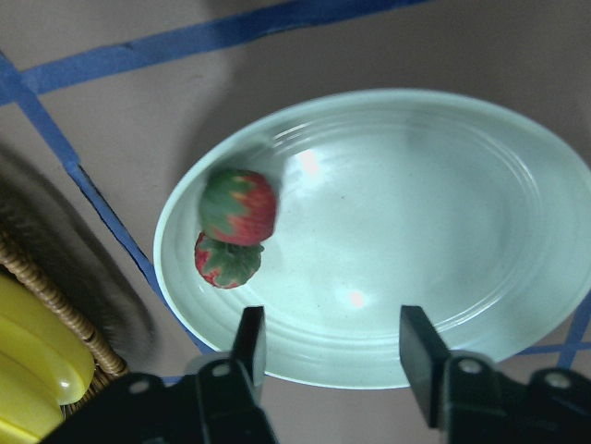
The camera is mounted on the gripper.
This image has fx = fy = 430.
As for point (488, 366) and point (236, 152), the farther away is point (236, 152).
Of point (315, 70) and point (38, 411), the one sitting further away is point (38, 411).
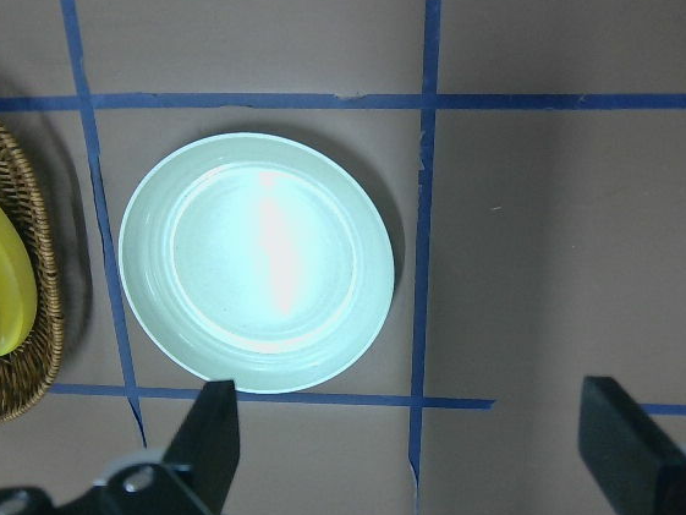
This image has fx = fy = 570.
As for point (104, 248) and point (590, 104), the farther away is point (104, 248).
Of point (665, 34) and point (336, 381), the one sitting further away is point (336, 381).
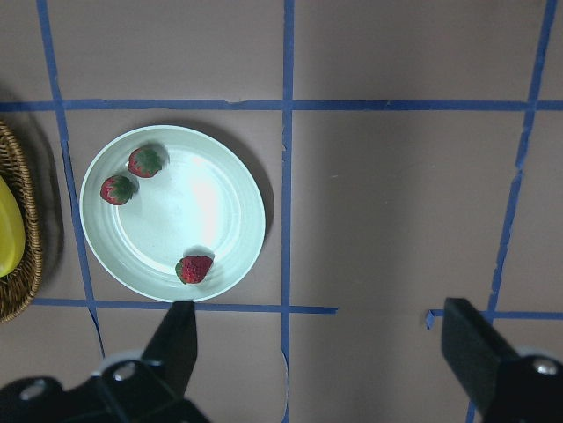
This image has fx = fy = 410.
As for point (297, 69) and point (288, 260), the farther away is point (288, 260).
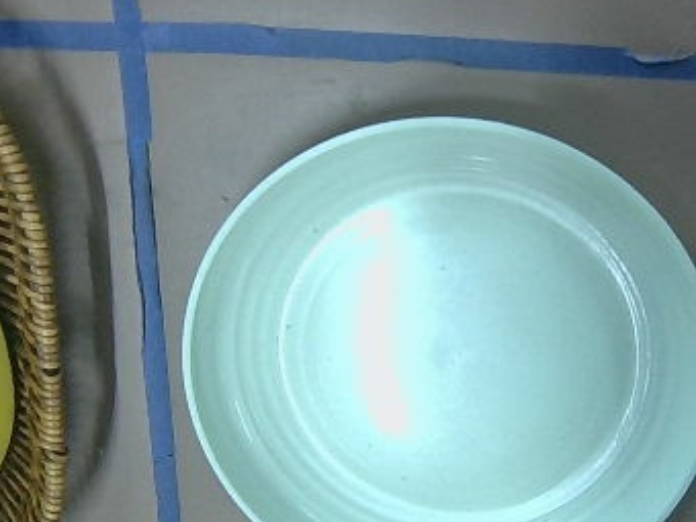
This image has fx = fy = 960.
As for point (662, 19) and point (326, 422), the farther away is point (326, 422).
